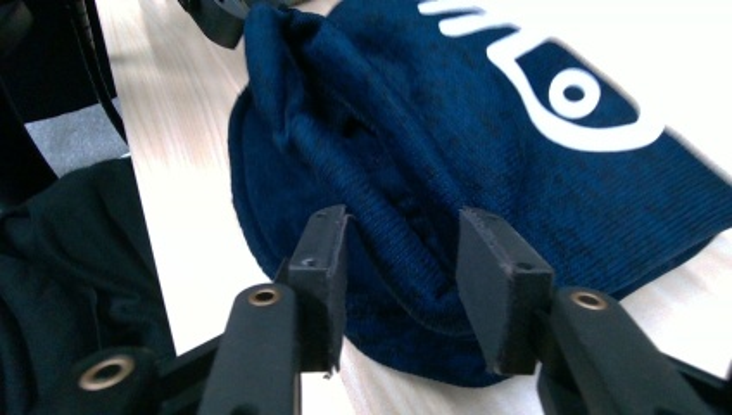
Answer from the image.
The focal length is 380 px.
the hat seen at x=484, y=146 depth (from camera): 13.0 cm.
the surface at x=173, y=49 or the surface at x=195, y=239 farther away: The surface at x=173, y=49.
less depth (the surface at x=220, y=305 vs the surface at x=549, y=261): The surface at x=549, y=261.
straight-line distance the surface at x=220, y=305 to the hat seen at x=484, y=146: 13.5 cm.
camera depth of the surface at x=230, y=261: 18.7 cm.
